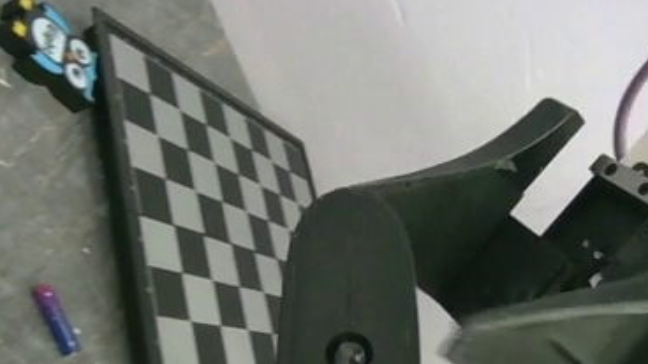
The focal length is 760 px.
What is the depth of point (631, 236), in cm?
28.4
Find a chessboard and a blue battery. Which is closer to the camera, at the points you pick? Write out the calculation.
Chessboard: pixel (206, 166), depth ≈ 60.9 cm
Blue battery: pixel (44, 296), depth ≈ 43.1 cm
Comparison: 43.1 < 60.9
Closer to the camera: blue battery
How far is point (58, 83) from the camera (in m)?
0.490
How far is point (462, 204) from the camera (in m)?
0.308
